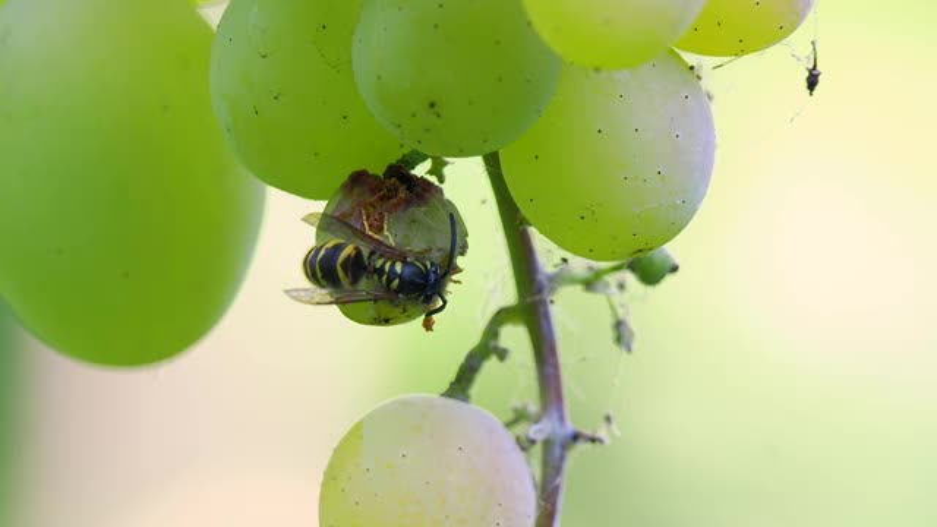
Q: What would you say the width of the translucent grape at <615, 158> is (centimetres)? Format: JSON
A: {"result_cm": 1.8}
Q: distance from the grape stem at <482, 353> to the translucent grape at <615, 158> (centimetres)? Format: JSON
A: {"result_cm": 2.7}
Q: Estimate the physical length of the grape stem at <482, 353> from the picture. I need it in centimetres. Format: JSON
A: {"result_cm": 1.0}
